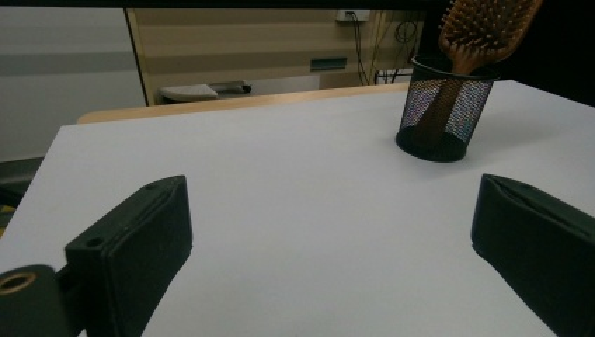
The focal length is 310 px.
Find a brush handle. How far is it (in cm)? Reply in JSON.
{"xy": [428, 131], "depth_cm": 33.0}
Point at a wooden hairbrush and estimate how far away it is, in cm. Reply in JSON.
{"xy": [486, 24], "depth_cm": 31.6}
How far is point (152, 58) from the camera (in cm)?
127.7
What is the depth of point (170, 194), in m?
0.080
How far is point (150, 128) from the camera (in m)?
0.377
